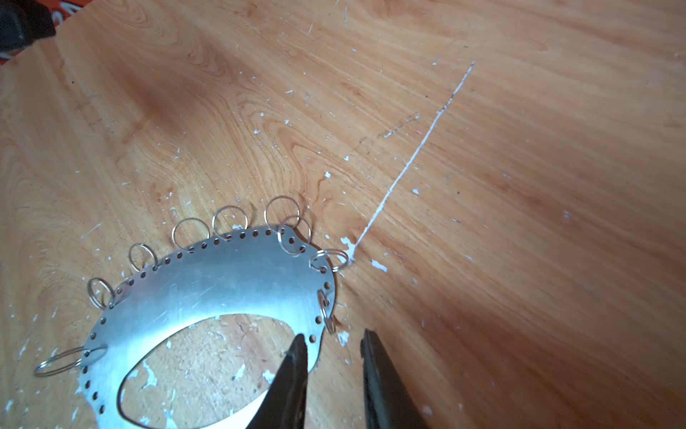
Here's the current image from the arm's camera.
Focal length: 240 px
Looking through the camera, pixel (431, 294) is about 13.6 centimetres away.
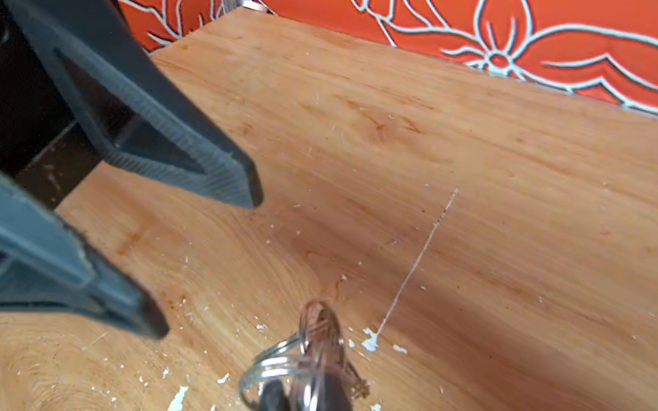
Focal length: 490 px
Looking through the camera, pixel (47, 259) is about 9.3 centimetres away.
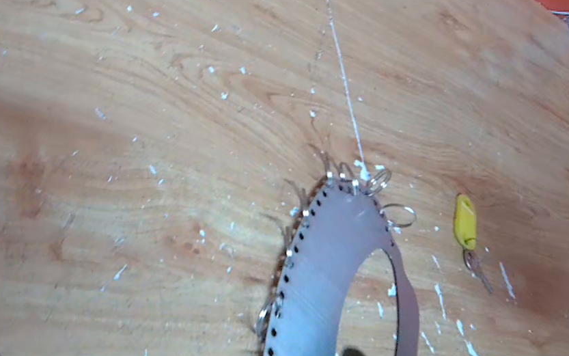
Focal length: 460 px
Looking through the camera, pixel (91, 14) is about 23.7 centimetres away.
